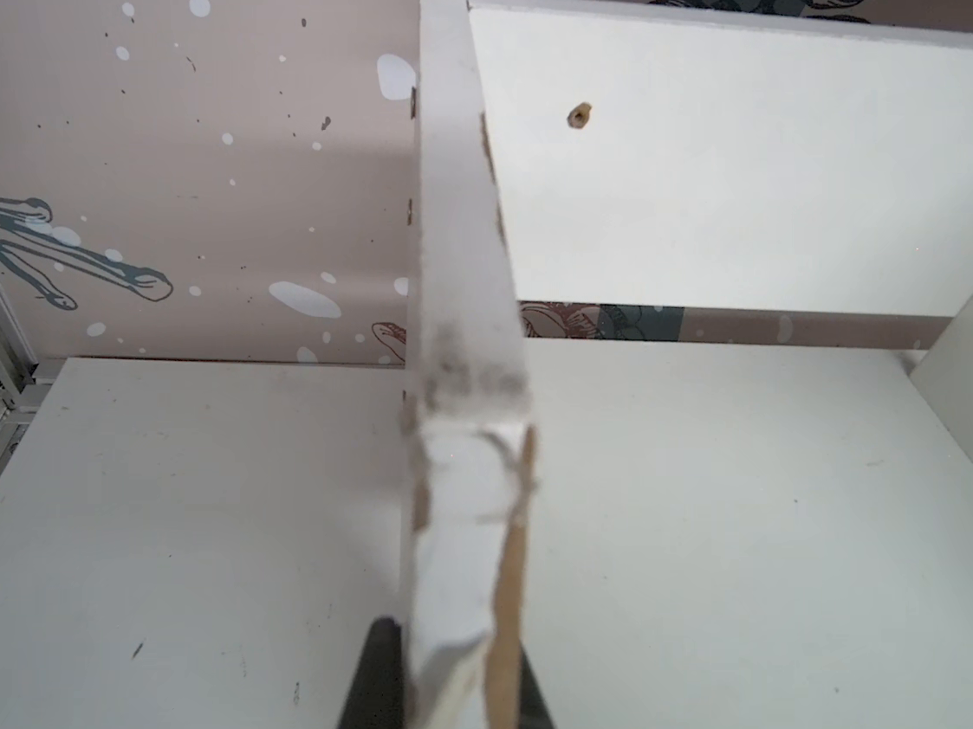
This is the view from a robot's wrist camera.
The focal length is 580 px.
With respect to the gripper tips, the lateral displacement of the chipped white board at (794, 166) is 9.2 cm right.
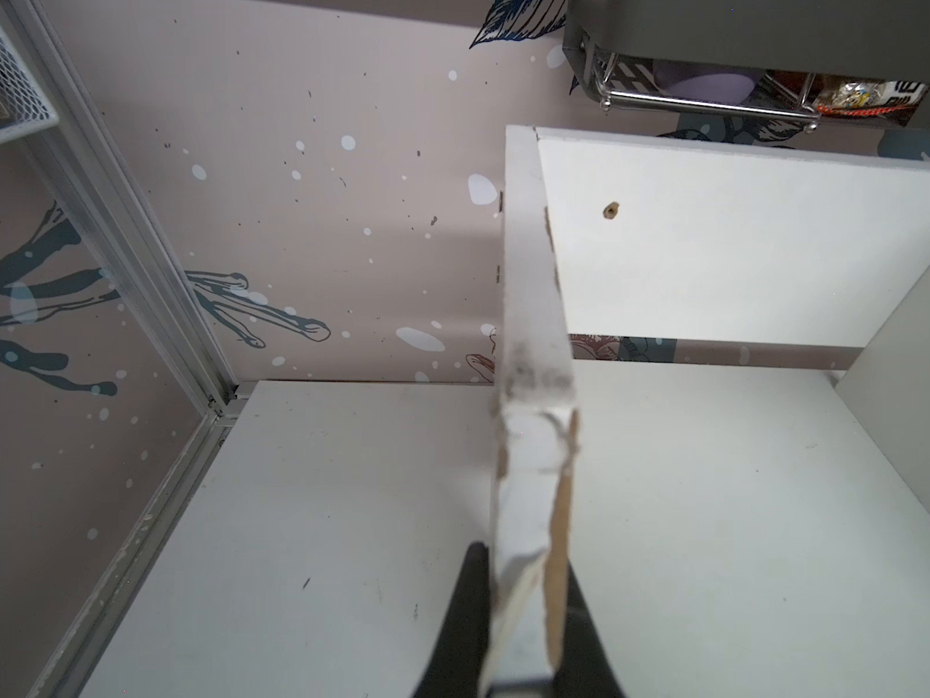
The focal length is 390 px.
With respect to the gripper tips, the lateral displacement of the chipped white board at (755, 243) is 9.3 cm right.
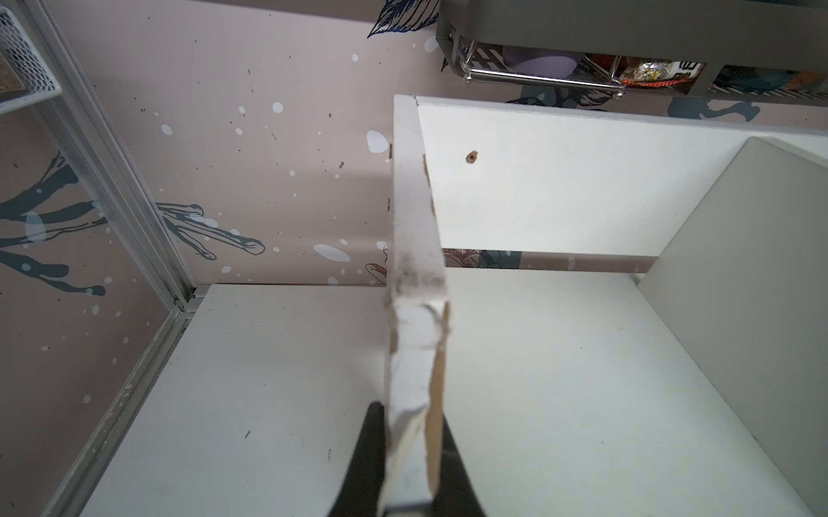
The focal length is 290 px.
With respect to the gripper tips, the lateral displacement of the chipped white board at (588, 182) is 9.7 cm right.
